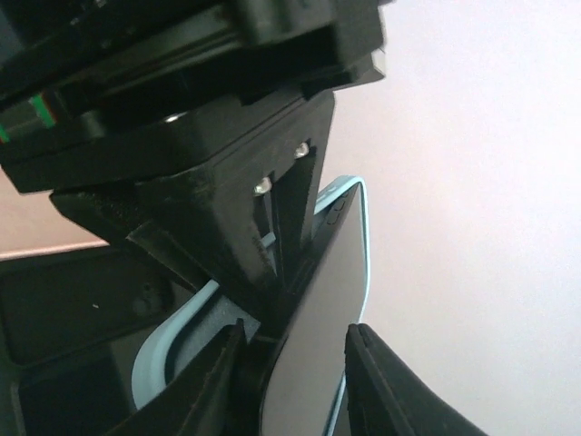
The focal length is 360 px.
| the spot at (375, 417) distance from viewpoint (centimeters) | 6.9 |
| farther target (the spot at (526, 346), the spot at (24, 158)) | spot at (526, 346) |
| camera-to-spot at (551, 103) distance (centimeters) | 42.5 |
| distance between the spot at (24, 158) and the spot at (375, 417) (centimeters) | 9.6 |
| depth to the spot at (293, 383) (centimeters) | 9.5 |
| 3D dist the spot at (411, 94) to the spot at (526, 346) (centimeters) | 37.8 |
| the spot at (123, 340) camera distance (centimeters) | 32.4 |
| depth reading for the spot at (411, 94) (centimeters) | 52.0 |
